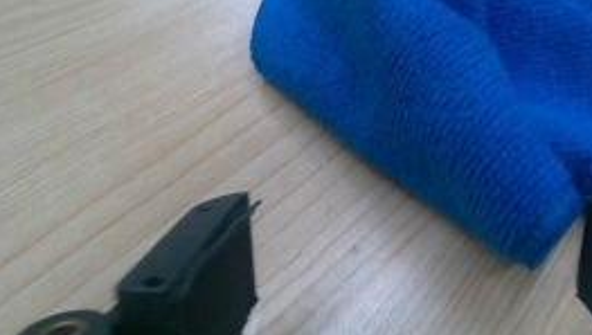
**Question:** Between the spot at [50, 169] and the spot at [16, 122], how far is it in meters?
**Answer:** Estimated: 0.03 m.

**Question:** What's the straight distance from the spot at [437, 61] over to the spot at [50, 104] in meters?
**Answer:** 0.13 m

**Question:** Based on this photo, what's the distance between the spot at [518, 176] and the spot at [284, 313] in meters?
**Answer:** ~0.07 m

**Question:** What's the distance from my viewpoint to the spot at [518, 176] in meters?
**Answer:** I'd estimate 0.11 m.

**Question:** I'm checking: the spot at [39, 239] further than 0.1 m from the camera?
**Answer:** yes

